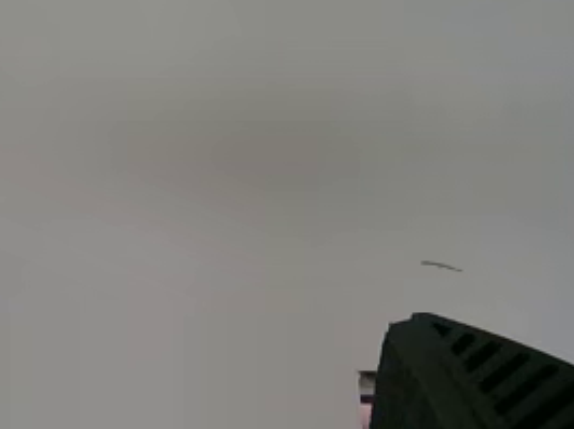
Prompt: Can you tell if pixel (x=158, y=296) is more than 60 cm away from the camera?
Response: No.

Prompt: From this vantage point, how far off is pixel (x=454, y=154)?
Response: Depth: 48.5 cm.

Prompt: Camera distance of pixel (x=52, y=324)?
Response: I'd say 37.8 cm.

